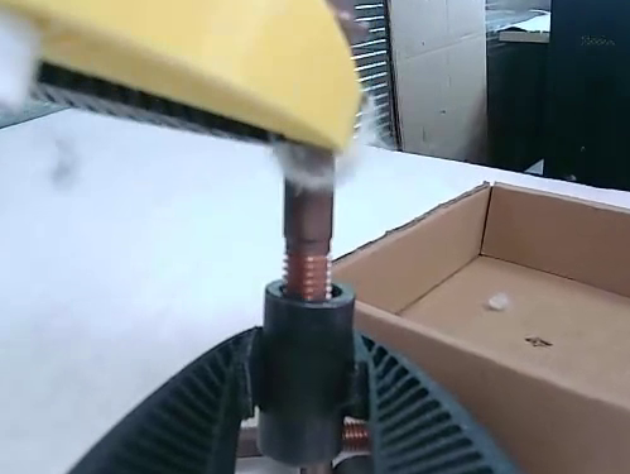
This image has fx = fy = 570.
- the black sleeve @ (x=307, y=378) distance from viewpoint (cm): 12
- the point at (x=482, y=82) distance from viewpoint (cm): 134
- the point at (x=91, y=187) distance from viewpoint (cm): 45
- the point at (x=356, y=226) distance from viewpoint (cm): 37
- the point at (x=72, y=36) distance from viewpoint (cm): 6
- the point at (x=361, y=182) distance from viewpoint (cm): 44
